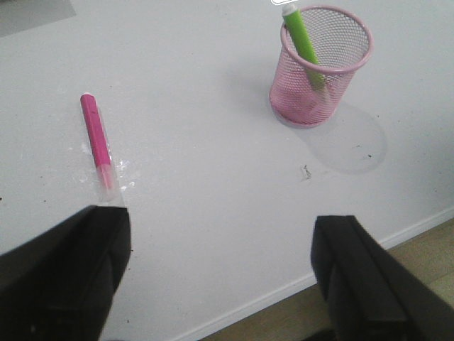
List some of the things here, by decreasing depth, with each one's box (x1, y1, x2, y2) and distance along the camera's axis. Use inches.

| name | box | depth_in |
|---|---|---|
| pink marker | [80, 93, 118, 201] | 14.5 |
| pink mesh cup | [270, 6, 373, 127] | 14.0 |
| green marker | [282, 4, 324, 90] | 12.6 |

